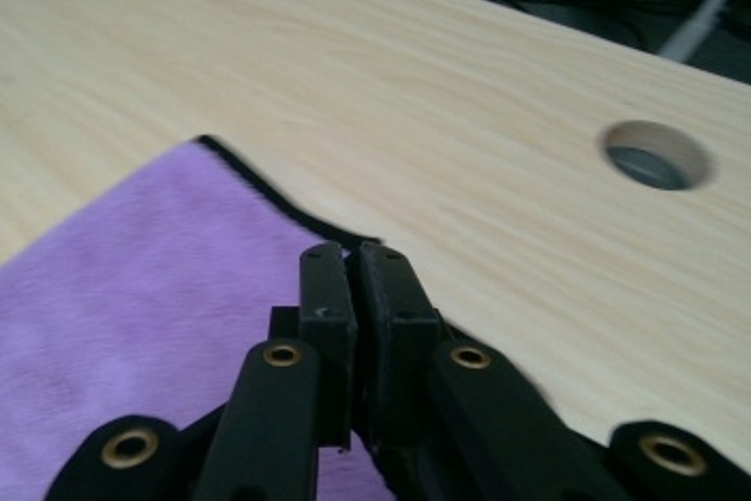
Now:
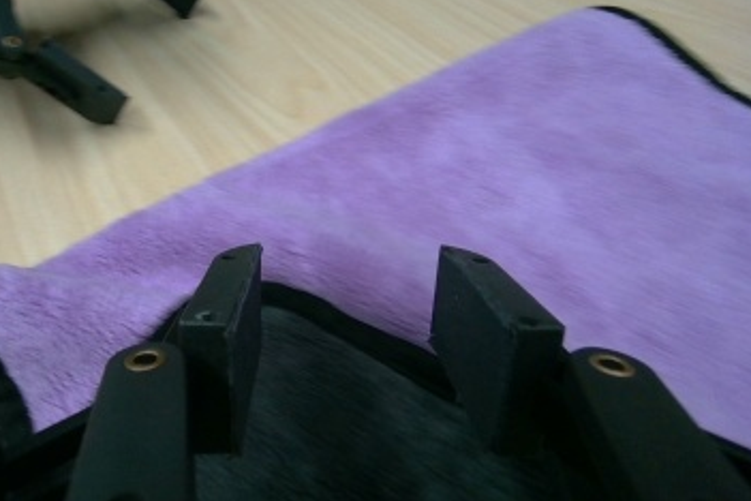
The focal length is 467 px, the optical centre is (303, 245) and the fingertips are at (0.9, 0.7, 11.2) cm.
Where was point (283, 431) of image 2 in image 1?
out of view
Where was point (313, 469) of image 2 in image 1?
out of view
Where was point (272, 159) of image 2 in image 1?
out of view
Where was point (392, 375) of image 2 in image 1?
out of view
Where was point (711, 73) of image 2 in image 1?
[284, 198]
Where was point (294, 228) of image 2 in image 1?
out of view
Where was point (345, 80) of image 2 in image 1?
out of view
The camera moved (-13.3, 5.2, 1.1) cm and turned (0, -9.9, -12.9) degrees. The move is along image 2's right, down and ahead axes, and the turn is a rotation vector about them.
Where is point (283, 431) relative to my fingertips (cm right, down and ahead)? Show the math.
Match in image 1: out of view, so can't triangulate
Depth ≈ 10.8 cm
Right of the camera = (x - centre x) * depth / focal length = (283 - 303) * 10.8 / 467 = -0.5 cm
Down from the camera = (y - centre y) * depth / focal length = (431 - 245) * 10.8 / 467 = 4.3 cm
Offset = (right, down, depth) - fingertips = (-0.5, 4.3, 10.8) - (0.9, 0.7, 11.2) = (-1.4, 3.6, -0.4) cm
If I closed now, would that point be between the fingertips? no
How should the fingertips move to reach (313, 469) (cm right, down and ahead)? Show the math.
Match in image 1: out of view, so can't triangulate
Depth ≈ 11.5 cm
Right of the camera = (x - centre x) * depth / focal length = (313 - 303) * 11.5 / 467 = 0.2 cm
Down from the camera = (y - centre y) * depth / focal length = (469 - 245) * 11.5 / 467 = 5.5 cm
Offset = (right, down, depth) - fingertips = (0.2, 5.5, 11.5) - (0.9, 0.7, 11.2) = (-0.7, 4.8, 0.3) cm
If I closed now, would that point be between the fingertips? no
